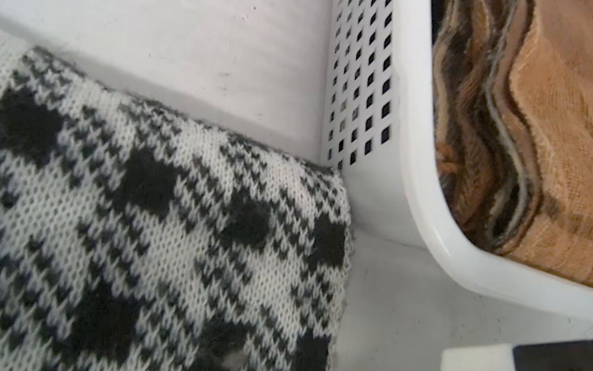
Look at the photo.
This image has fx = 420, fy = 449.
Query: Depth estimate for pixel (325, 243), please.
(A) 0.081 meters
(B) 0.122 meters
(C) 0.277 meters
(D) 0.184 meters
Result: D
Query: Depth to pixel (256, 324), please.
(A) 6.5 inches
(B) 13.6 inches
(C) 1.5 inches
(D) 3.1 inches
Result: A
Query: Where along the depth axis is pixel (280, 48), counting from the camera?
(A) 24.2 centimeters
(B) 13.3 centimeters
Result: A
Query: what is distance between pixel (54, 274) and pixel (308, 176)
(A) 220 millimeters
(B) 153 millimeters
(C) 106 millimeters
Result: C
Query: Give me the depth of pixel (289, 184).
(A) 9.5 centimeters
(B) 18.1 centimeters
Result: B
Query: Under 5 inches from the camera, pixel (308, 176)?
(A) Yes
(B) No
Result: B
